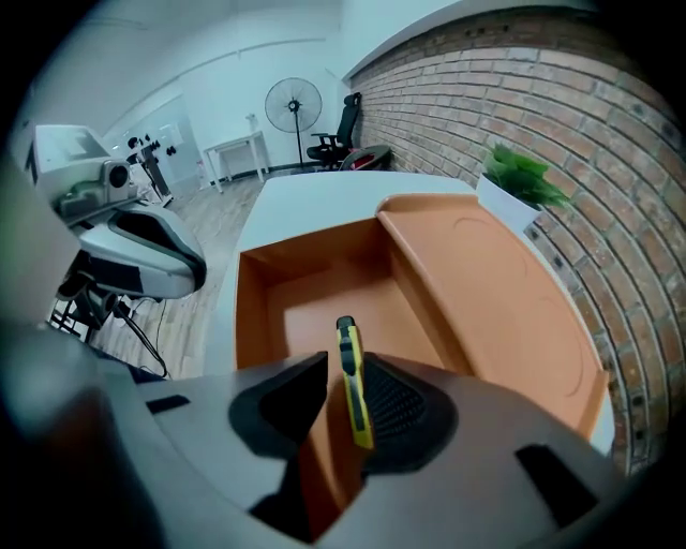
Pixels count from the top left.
Find the depth of the open box near (x=249, y=311). It may not be in the frame, in which case answer "None".

roughly 0.114 m

Between the spot at (x=265, y=279) and the utility knife, which is at greater depth? It may not be in the frame, in which case answer "None".

the spot at (x=265, y=279)

How far into the scene is the spot at (x=283, y=266), counting from the camera?

roughly 0.153 m

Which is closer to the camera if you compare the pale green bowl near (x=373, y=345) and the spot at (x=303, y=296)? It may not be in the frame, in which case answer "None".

None

